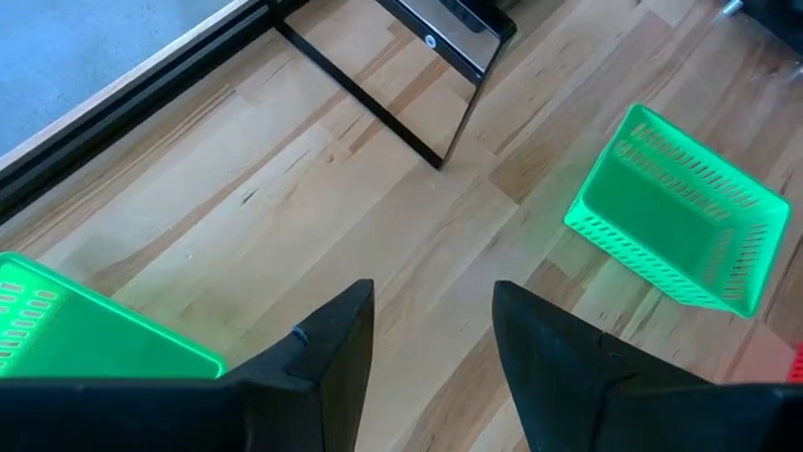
Compared with the fingertips, the green basket near (670, 209) sits off to the side by 23.5cm to the right.
Ignoring sideways offset, the green basket near (670, 209) is ahead of the fingertips along the tool axis by 26.1cm.
